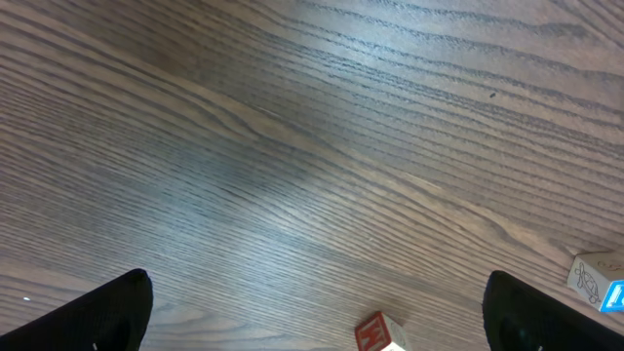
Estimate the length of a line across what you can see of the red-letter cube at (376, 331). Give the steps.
Actual span ≈ 3.9 cm
Endpoints: (355, 331), (404, 331)
Span in the image = 404 - 355 = 49 px
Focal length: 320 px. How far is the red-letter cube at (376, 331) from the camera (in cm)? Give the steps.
Distance = focal length * actual span / span in the image = 320 * 3.9 / 49 = 25.5 cm
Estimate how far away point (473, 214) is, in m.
0.22
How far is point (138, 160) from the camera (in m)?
0.19
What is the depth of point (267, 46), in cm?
16.9
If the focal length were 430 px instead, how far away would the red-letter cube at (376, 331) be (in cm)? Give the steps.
Distance = focal length * actual span / span in the image = 430 * 3.9 / 49 = 34.2 cm
